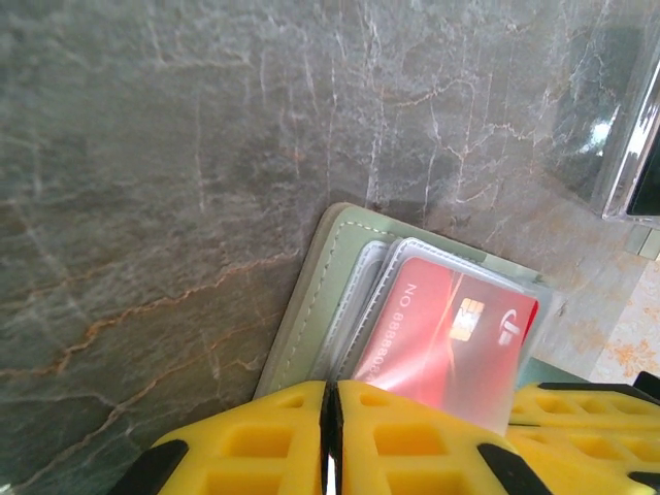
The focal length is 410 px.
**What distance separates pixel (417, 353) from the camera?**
roughly 9.4 cm

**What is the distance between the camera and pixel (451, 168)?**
roughly 10.3 cm

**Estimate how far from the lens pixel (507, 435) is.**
roughly 11.1 cm

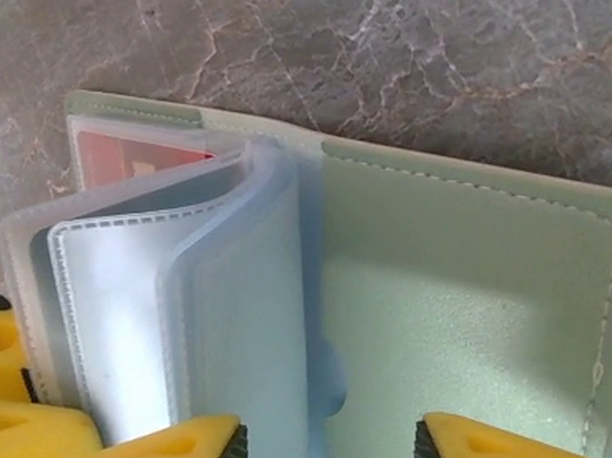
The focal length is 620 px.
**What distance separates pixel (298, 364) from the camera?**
roughly 13.2 cm

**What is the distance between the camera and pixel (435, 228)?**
roughly 11.1 cm

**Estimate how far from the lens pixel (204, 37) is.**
roughly 14.1 cm

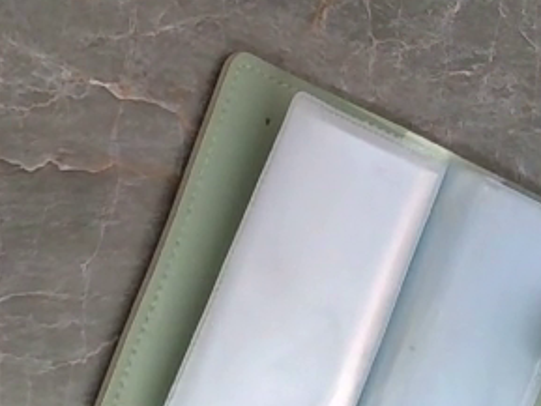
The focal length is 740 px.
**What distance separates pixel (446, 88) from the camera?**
roughly 22.5 cm

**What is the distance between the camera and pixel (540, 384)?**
roughly 25.5 cm

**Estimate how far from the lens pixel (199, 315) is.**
roughly 19.9 cm

